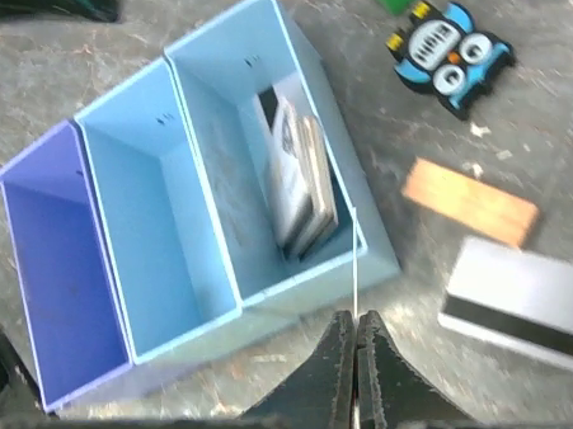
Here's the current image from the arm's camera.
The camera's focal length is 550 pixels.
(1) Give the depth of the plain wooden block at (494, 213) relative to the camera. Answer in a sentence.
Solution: Along the camera's viewing axis, the plain wooden block at (494, 213) is 301 mm out.
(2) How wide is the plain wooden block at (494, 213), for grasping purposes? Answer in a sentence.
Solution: To fit around the plain wooden block at (494, 213), the fingers should spread 25 mm.
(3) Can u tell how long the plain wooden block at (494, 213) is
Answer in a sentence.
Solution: Along its longest axis, the plain wooden block at (494, 213) measures 76 mm.
